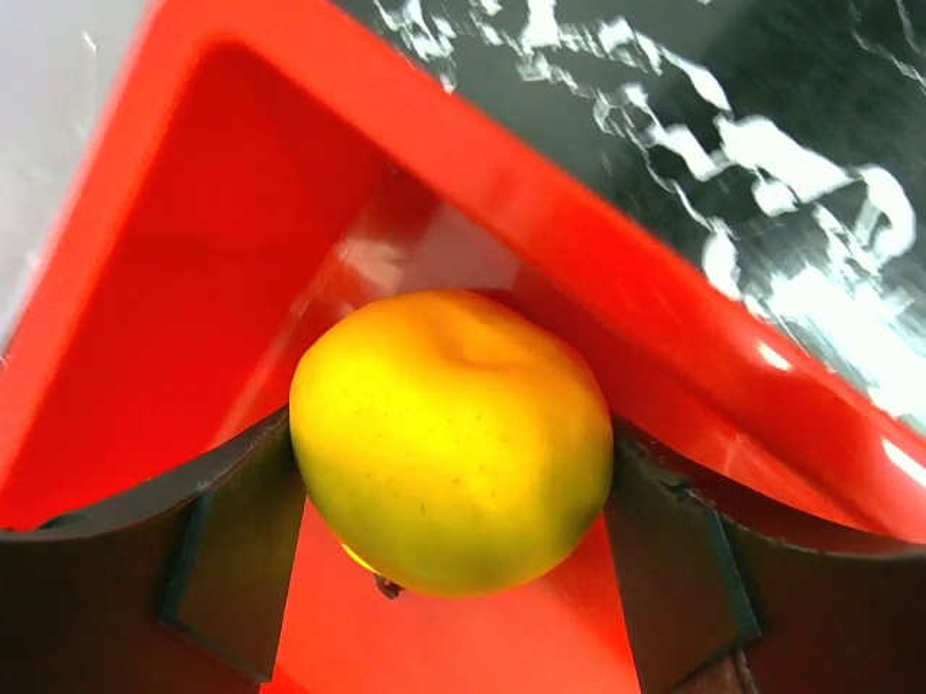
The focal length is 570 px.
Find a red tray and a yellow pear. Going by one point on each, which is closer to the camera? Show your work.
Red tray: at (281, 177), depth ~ 13.7 cm
Yellow pear: at (452, 425), depth ~ 10.5 cm
Depths: 10.5 < 13.7
Answer: yellow pear
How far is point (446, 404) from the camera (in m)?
0.107
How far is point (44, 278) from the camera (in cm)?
11.6
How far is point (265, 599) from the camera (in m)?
0.107
